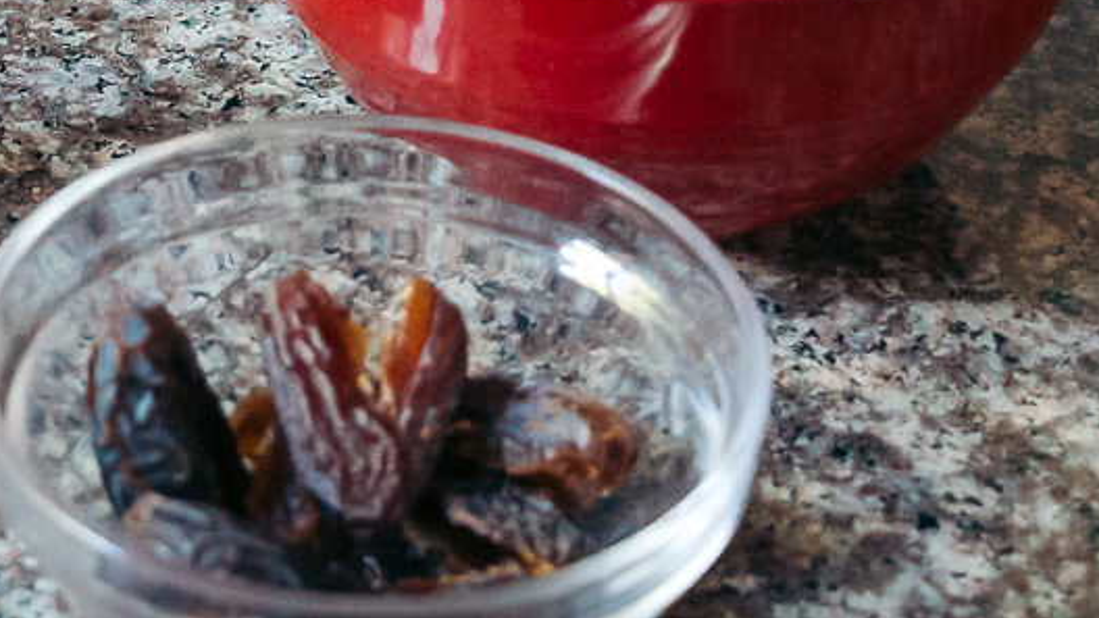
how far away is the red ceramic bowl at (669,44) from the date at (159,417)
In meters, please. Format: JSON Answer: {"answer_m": 0.099}
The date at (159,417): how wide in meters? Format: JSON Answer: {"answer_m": 0.020}
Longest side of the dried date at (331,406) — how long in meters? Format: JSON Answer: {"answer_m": 0.039}
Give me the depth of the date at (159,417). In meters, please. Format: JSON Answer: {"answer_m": 0.469}
